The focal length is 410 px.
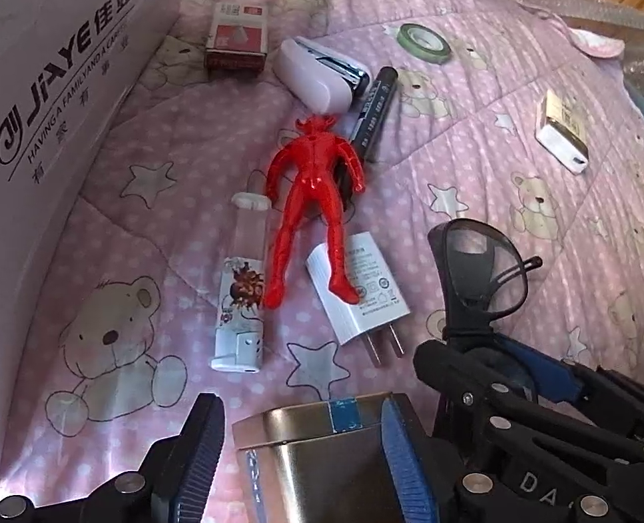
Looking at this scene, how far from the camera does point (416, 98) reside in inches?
11.08

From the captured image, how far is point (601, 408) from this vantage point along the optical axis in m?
0.15

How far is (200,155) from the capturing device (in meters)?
0.20

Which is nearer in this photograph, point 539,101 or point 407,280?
point 407,280

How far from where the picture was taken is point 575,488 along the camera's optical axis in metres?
0.08

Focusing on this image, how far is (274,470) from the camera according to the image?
10.7 centimetres

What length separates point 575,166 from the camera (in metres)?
0.32

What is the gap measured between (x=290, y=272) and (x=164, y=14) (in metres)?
0.18

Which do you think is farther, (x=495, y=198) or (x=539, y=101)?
(x=539, y=101)

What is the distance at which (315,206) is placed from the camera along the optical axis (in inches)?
7.91

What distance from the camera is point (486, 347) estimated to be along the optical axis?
0.596 feet

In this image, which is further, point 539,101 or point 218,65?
point 539,101

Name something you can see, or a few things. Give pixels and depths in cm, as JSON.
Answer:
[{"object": "pink quilt", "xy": [504, 156], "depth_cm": 28.7}]

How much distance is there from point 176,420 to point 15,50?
14.2 centimetres

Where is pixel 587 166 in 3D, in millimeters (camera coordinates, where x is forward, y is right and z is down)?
(341, 264, -99)

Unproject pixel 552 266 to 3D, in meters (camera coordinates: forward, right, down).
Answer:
(0.252, 0.159, 0.001)

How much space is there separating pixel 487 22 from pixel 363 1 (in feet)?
0.64

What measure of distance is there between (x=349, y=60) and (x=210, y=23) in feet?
0.34
